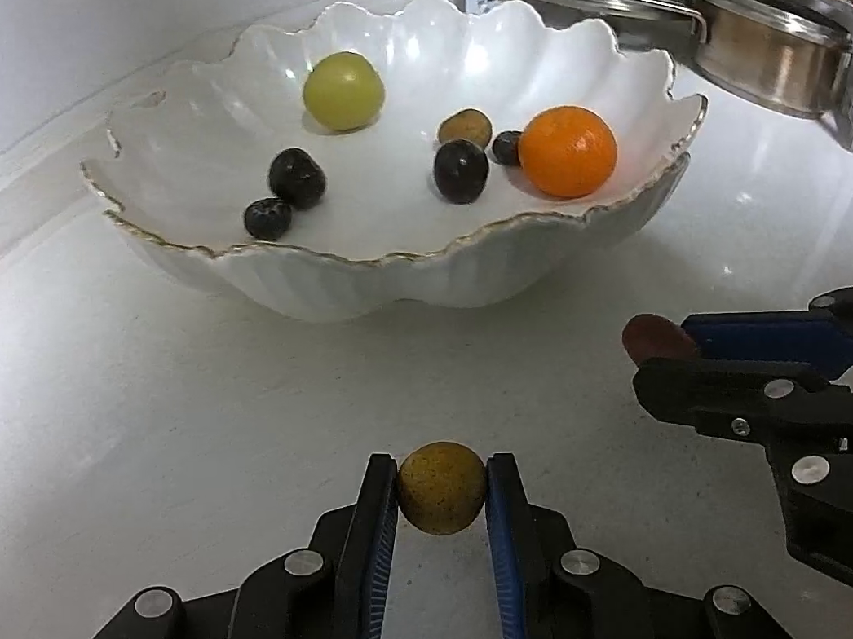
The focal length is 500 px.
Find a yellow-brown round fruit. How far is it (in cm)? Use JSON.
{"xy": [444, 477], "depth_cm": 11.0}
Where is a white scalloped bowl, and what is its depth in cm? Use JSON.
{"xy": [194, 149], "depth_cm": 23.7}
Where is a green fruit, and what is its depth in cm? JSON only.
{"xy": [344, 94], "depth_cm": 24.5}
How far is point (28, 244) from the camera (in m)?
0.255
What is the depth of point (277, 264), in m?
0.116
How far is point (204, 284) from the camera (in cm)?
15.2
